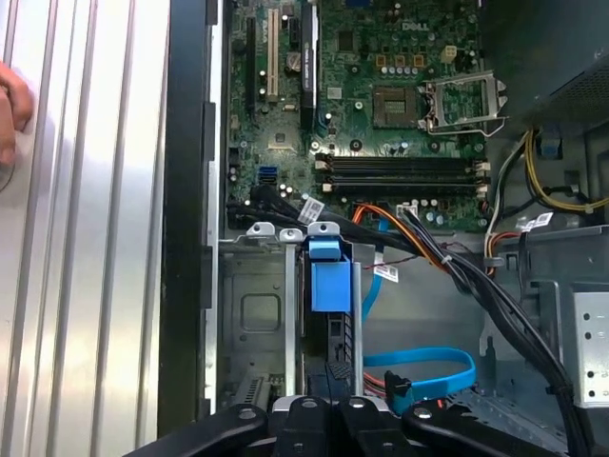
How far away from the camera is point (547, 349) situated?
0.783 feet

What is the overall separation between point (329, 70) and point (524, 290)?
0.262 meters

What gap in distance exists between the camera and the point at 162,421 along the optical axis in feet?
0.587

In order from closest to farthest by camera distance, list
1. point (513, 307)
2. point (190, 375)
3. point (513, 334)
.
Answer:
point (190, 375), point (513, 334), point (513, 307)

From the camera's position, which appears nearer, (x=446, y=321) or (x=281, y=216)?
(x=281, y=216)

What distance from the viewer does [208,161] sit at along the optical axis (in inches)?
7.75

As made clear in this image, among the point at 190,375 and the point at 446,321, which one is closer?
the point at 190,375

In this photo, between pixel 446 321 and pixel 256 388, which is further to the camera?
pixel 446 321

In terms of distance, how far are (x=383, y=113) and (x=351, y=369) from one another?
0.253 metres

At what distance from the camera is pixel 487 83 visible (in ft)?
1.138

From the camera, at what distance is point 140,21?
391 mm

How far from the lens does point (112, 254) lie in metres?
0.363

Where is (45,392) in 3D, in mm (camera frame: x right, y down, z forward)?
(-240, 148, 347)

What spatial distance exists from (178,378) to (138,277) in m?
0.207

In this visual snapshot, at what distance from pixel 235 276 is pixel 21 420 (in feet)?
0.773

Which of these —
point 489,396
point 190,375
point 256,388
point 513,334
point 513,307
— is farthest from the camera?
point 489,396

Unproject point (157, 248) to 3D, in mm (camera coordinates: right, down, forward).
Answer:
(-141, 14, 365)

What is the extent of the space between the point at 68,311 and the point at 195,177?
0.846 feet

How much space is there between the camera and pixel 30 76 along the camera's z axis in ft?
1.246

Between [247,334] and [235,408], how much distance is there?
24.8 centimetres

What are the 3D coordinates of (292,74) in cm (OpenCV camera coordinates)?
(-1.0, -15.4, 36.4)

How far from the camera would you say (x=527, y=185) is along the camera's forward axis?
0.339m

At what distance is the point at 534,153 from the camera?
0.374 m
